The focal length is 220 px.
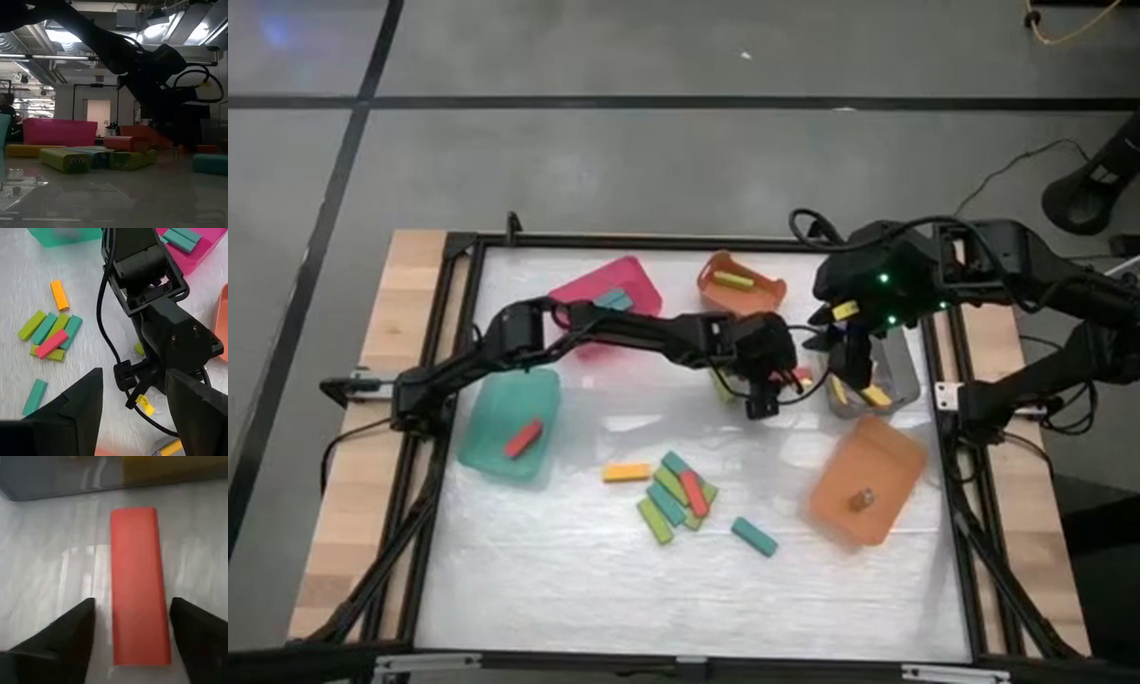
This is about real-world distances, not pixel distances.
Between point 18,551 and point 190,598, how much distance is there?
90mm

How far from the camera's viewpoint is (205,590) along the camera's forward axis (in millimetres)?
102

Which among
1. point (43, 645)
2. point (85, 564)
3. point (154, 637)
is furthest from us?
point (85, 564)

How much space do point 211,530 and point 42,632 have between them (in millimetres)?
90

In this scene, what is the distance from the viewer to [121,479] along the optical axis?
0.12 m

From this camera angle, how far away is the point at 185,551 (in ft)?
0.36

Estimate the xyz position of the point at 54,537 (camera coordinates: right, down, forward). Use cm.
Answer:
(-3.2, -1.8, 11.8)

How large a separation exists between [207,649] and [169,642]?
0.02m

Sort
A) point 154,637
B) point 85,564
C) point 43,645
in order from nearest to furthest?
point 43,645, point 154,637, point 85,564

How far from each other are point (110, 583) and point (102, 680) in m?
0.04

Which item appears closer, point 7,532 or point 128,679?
point 128,679

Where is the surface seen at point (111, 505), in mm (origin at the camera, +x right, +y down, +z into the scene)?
(-1, -35, 121)

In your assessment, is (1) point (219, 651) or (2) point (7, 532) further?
(2) point (7, 532)

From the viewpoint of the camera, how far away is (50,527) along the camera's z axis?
120 millimetres

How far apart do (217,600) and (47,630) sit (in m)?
0.07

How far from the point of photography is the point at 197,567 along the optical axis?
0.10 m

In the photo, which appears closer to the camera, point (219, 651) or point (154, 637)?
point (219, 651)

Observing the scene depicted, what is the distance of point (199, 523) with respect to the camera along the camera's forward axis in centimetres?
11.2

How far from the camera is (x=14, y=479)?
11.2 centimetres

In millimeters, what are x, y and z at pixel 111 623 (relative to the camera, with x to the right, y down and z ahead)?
(-1, 24, 102)

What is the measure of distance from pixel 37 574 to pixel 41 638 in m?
0.05

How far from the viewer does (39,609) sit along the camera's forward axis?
0.10 meters

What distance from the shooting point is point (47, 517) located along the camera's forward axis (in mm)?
122
